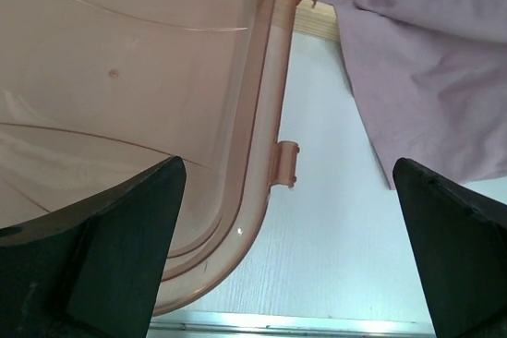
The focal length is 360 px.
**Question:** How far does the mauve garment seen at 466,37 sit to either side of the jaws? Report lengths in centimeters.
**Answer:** 20.9 right

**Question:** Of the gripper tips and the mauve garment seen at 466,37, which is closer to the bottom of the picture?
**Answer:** the gripper tips

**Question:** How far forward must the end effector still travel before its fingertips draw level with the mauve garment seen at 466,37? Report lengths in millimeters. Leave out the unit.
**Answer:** 281

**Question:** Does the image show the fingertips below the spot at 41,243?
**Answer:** no

